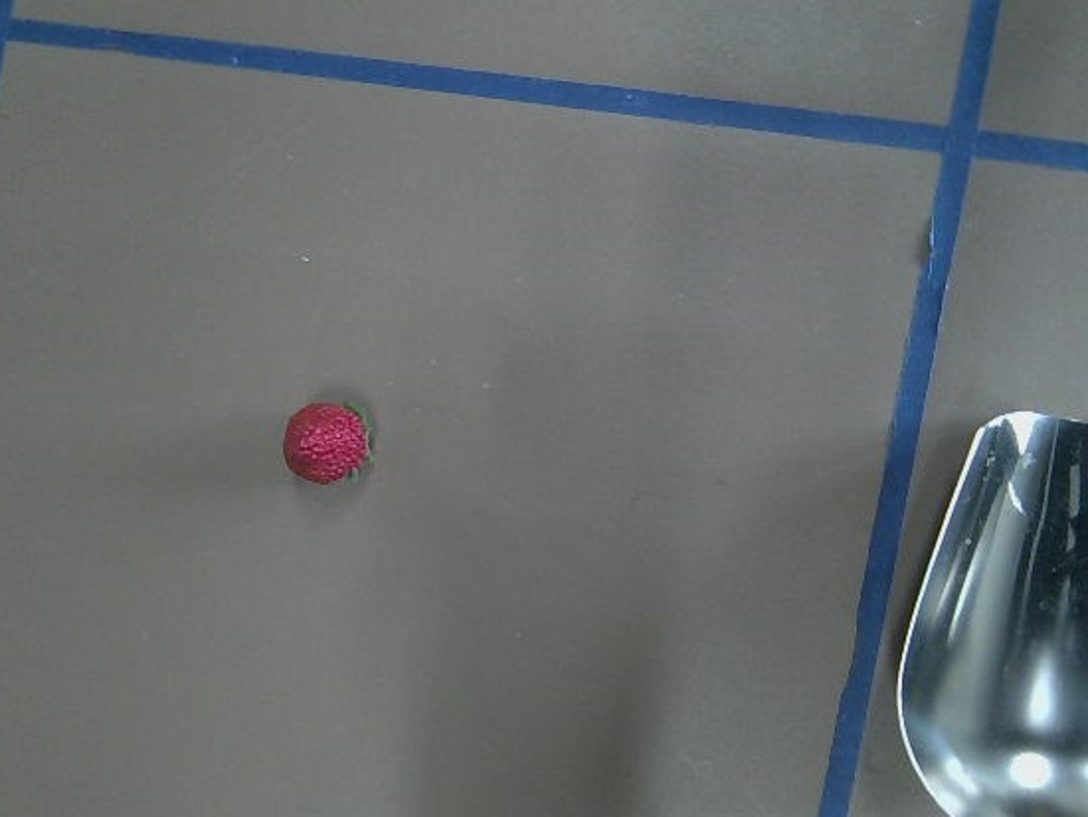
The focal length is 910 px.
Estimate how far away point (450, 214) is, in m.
0.36
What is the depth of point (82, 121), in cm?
38.5
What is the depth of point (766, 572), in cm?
34.0
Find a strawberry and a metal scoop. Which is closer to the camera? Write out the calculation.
Strawberry: at (329, 444), depth ≈ 34.2 cm
Metal scoop: at (1051, 647), depth ≈ 30.2 cm
Depths: 30.2 < 34.2
Answer: metal scoop
